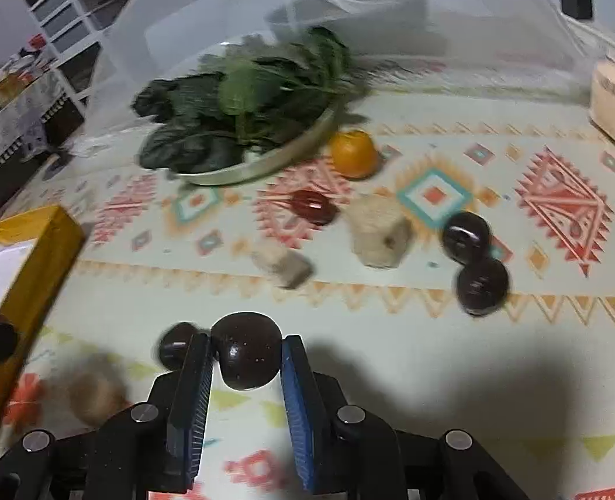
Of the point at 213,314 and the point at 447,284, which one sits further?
the point at 213,314

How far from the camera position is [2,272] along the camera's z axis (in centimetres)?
31.6

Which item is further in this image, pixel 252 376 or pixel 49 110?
pixel 49 110

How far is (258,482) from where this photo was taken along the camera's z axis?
0.135 meters

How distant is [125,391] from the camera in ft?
0.594

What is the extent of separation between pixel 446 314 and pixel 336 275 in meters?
0.066

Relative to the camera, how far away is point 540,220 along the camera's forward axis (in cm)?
18.3

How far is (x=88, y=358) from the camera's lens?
20.4 cm

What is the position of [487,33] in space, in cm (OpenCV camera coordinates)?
(17.7, -19.6, 26.0)

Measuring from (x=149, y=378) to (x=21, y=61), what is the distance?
1.825 metres

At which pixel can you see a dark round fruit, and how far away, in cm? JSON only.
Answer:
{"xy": [248, 351], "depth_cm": 11.4}

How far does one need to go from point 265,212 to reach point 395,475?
0.209 m

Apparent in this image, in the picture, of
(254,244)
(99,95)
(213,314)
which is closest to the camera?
(213,314)

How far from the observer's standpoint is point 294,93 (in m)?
0.250

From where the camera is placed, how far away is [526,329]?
0.148m

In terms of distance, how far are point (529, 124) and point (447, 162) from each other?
9.3 cm

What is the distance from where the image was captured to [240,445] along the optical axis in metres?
0.149

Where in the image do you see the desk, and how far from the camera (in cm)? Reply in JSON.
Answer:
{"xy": [452, 375], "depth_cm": 14.7}

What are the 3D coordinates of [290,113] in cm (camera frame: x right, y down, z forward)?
(-1.0, -9.8, 24.7)
